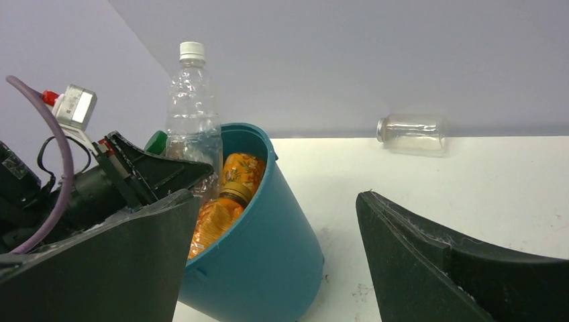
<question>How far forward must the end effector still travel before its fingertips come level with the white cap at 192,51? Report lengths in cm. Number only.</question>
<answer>24.7</answer>
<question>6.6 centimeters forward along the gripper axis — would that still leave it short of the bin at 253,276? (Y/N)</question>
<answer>N</answer>
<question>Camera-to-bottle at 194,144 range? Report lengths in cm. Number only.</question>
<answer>36.6</answer>
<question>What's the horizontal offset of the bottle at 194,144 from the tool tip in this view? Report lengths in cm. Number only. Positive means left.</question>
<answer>10.6</answer>
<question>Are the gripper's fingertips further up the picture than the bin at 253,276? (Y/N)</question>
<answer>Y</answer>
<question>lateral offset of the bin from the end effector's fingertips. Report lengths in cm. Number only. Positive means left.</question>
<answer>2.9</answer>
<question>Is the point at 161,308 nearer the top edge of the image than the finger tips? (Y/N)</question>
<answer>N</answer>
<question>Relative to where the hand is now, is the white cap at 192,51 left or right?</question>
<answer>left</answer>
